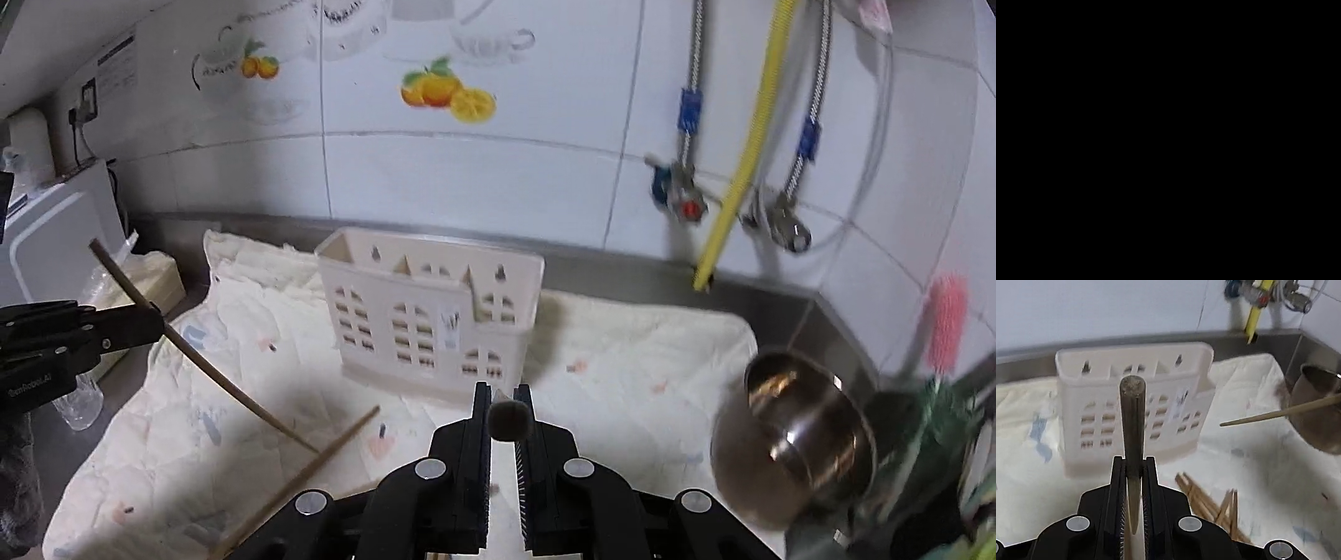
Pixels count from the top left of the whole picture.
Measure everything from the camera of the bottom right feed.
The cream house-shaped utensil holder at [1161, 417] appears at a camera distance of 13 in.
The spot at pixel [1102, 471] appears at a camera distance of 14 in.
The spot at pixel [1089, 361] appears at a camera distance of 13 in.
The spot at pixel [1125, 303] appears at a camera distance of 15 in.
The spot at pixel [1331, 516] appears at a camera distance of 15 in.
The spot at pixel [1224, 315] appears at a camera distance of 20 in.
